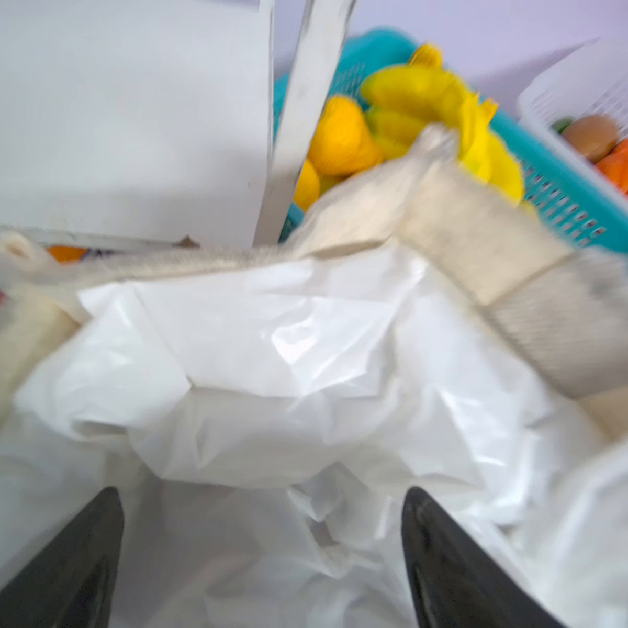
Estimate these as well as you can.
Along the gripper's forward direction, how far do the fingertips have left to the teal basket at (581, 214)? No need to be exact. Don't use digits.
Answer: two hundred eighty-four millimetres
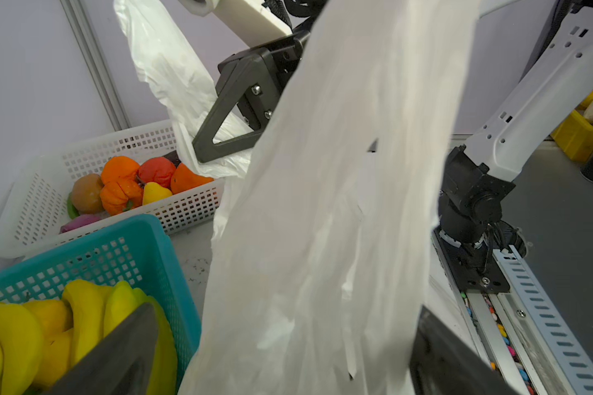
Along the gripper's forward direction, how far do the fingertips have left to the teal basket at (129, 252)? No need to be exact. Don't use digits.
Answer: two hundred fifty millimetres
